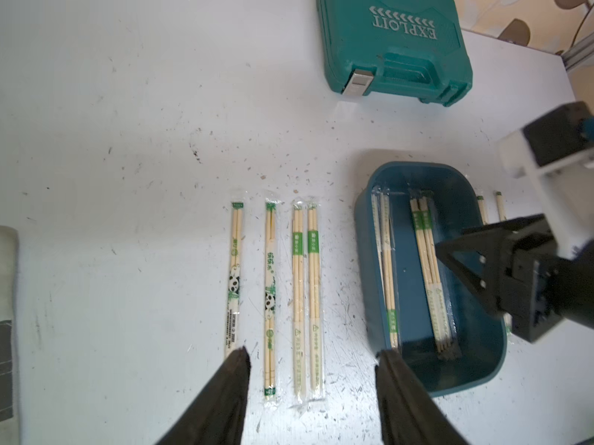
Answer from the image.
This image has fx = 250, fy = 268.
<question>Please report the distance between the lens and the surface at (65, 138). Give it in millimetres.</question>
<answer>286 millimetres</answer>
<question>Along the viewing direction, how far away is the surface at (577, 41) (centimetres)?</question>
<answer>53.2 centimetres</answer>
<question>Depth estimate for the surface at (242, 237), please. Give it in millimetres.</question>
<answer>302 millimetres</answer>
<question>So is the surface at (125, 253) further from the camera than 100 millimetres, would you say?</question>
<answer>yes</answer>
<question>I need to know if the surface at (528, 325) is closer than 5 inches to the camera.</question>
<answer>no</answer>
